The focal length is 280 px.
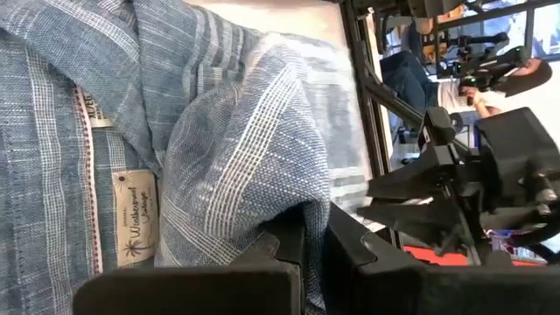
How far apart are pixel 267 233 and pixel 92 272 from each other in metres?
0.144

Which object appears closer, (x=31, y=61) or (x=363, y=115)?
(x=31, y=61)

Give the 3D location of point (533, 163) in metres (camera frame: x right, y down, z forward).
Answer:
(0.174, 0.002, 0.194)

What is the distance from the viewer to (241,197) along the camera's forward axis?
7.9cm

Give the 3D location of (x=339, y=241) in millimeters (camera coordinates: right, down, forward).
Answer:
(14, 20, 70)

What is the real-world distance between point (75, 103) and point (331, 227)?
0.529ft

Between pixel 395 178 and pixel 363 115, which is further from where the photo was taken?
pixel 363 115

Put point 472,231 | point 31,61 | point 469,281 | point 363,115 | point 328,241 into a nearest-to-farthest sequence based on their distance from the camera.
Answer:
point 469,281, point 328,241, point 31,61, point 472,231, point 363,115

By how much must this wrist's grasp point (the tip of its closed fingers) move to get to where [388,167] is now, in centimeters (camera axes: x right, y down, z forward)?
(20.1, -0.5, 45.1)

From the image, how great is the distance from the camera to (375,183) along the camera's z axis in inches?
11.07

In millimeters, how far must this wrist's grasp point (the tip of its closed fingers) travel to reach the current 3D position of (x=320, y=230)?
26

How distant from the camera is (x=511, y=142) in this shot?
205mm

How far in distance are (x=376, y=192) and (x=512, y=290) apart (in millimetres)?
253

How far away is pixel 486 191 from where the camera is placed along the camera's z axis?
8.62 inches

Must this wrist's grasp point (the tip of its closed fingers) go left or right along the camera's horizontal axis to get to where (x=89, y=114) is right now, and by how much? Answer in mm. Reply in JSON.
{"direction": "left", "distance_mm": 122}

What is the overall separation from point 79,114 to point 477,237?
297 millimetres

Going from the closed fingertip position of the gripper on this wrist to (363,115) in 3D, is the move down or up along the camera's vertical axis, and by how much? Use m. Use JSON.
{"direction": "up", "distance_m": 0.100}

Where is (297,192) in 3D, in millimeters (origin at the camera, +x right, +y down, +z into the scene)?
(4, 9, 79)

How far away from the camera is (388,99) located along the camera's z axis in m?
0.477

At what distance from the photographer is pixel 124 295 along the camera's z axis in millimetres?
36

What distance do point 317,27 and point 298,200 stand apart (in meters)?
0.401

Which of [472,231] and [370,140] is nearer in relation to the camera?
[472,231]

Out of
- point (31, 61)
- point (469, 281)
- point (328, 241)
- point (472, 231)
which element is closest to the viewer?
point (469, 281)

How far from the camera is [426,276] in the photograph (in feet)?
0.114

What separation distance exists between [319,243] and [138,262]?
14.4cm

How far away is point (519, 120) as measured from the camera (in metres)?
0.214

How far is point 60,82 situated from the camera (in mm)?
154
